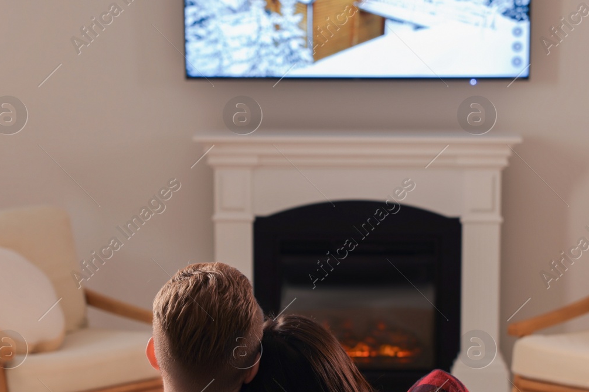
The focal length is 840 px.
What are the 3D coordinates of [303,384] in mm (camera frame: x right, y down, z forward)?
(12, 255, 1130)

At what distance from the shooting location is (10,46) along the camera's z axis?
3.83 m

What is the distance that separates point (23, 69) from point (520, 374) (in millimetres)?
2494

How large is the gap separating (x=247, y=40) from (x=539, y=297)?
1.74 m

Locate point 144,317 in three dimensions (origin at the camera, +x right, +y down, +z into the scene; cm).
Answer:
(-54, 44, 310)

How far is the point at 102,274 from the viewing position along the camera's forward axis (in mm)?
3923

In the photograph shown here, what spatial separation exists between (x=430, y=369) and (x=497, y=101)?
1.22 m

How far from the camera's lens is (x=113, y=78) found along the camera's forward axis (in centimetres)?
384

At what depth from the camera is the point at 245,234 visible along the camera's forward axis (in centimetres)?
363

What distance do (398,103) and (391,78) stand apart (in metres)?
0.14

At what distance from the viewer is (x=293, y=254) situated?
3.65m

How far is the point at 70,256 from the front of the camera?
3404mm

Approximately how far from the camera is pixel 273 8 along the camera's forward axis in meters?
3.67

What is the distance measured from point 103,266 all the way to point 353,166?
126 centimetres

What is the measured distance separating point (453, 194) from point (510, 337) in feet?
2.48

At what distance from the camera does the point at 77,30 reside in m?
3.82

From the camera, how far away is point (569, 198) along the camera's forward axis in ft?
12.2

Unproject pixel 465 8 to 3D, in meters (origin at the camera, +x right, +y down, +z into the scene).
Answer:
(0.73, -0.81, 3.61)
